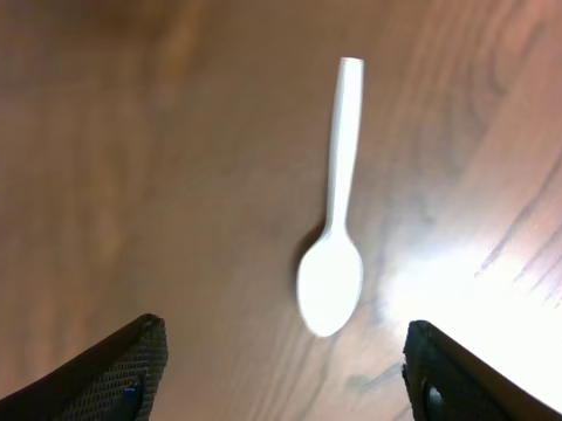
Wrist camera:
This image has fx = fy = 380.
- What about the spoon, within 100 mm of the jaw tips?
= no
